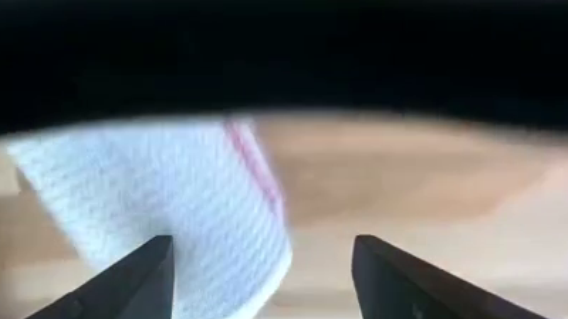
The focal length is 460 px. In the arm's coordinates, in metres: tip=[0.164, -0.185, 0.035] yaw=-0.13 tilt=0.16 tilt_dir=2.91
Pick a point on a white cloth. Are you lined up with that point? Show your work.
White cloth: at (159, 237)
Spot straight below the gripper: (275, 218)
Error right in the picture ≈ -0.025 m
Error up in the picture ≈ 0.007 m (measured in the arm's xy plane; from this camera angle, the point appears below the landing spot)
Picture right, in the arm's axes = (cos(yaw), sin(yaw)) = (cos(-0.13), sin(-0.13)) = (0.992, -0.130)
Picture up, in the arm's axes = (-sin(yaw), cos(yaw)) = (0.130, 0.992)
Move = error right × picture right + error up × picture up = -0.025 × (0.992, -0.130) + 0.007 × (0.130, 0.992) = (-0.024, 0.010) m
Target = tip + move = (0.164, -0.185) + (-0.024, 0.010) = (0.140, -0.175) m
Distance to move = √((-0.024)² + 0.010²) = 0.026 m
Lined up (within 0.02 m)? 0.026 ≥ 0.02, so no
